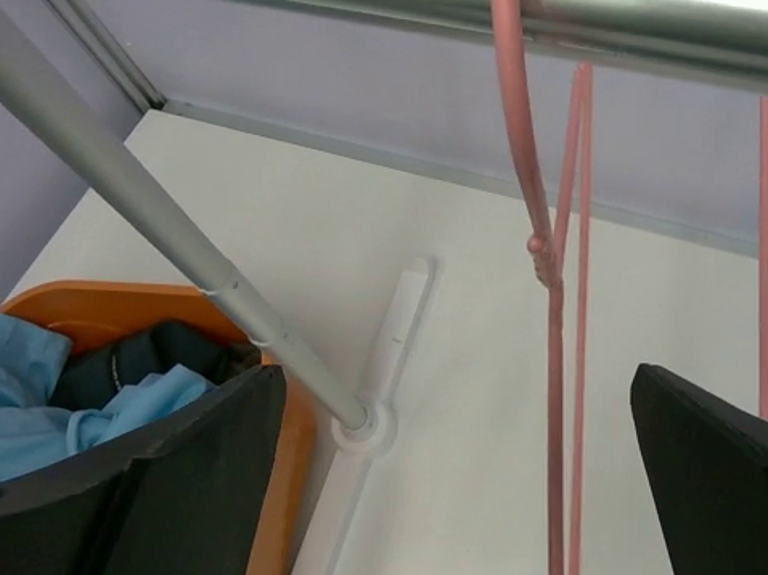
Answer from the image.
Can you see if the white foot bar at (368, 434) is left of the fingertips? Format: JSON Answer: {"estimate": true}
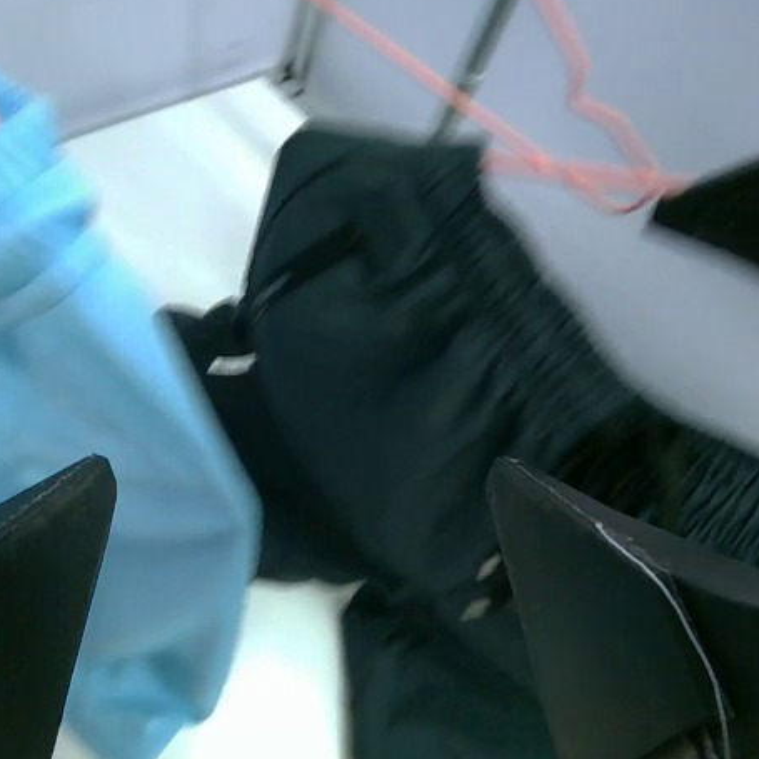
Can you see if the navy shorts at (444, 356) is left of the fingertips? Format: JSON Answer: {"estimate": false}
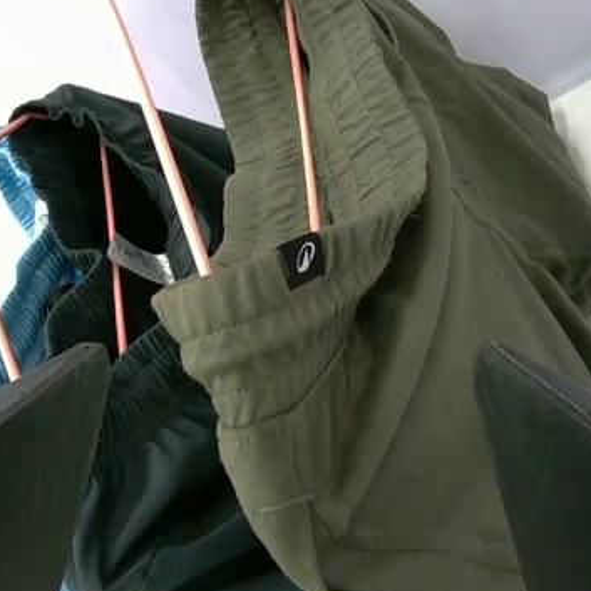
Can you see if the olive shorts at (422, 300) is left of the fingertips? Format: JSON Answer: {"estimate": false}
